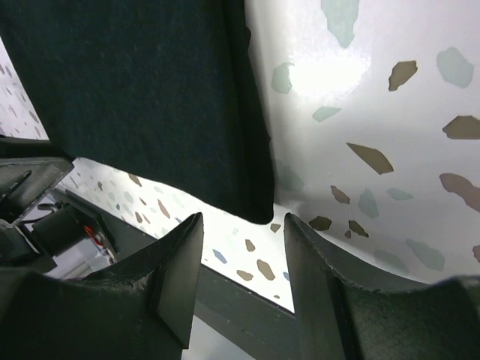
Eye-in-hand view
Prompt: You're trying to reach the black cloth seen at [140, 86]. Move left or right?
Response: Left

Prompt: camera to the black cloth distance pls
Measure in centimetres. A rough figure will do. Don't use digits.
Response: Sixteen centimetres

